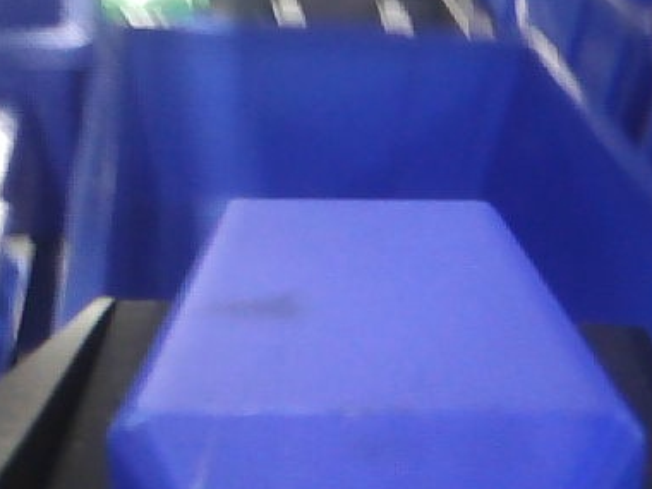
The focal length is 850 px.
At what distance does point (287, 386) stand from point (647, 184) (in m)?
0.49

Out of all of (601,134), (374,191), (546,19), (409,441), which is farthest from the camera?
(546,19)

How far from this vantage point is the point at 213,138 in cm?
68.6

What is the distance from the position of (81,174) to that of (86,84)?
112 mm

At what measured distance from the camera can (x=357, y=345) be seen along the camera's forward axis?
88 mm

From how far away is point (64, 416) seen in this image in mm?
95

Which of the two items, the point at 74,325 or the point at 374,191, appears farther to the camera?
the point at 374,191

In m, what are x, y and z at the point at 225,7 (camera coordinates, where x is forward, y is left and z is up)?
(1.042, 0.125, 0.294)

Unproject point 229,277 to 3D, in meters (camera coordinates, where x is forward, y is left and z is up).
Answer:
(0.102, 0.012, -0.004)

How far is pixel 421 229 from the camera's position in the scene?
119 millimetres

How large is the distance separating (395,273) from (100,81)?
0.48 metres

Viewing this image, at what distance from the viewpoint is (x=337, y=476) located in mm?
70

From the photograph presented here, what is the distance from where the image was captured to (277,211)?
127 millimetres

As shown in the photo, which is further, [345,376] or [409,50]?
[409,50]

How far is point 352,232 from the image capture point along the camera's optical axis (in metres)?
0.12

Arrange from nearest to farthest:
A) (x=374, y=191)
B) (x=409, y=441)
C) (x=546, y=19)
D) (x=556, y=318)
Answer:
(x=409, y=441)
(x=556, y=318)
(x=374, y=191)
(x=546, y=19)

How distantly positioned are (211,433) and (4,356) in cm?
37.3

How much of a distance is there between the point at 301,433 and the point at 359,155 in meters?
0.65

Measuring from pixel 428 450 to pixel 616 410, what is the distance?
1.6 centimetres

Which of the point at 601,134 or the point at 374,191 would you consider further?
the point at 374,191

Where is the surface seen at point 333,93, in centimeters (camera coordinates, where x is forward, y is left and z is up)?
(68.3, -0.6, 12.3)

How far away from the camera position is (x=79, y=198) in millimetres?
443

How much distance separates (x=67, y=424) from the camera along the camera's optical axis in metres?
0.10
